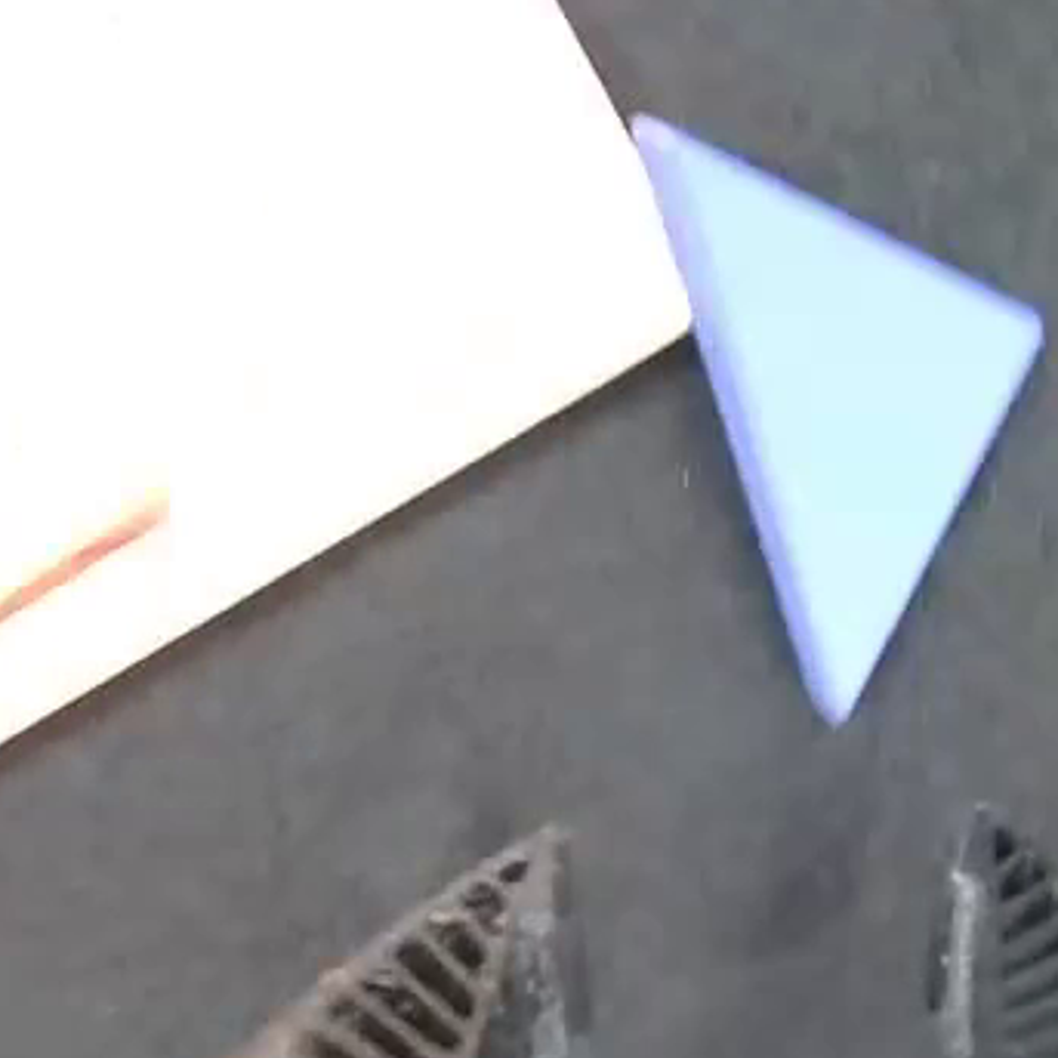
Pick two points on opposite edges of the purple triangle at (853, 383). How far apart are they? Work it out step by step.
True size ≈ 3.6 cm
Edge pixels: (721, 425), (1039, 325)
Size in pixels = √((1039 - 721)² + (425 - 325)²) = 333 px
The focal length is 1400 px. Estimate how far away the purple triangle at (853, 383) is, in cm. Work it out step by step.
Distance from the camera = focal length · true size / size in pixels = 1400 · 3.6 / 333 = 15.1 cm
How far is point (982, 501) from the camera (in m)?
0.163
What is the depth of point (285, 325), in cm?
14.8
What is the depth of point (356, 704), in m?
0.165
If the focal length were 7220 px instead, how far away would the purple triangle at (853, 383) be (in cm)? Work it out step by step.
Distance from the camera = focal length · true size / size in pixels = 7220 · 3.6 / 333 = 78.1 cm
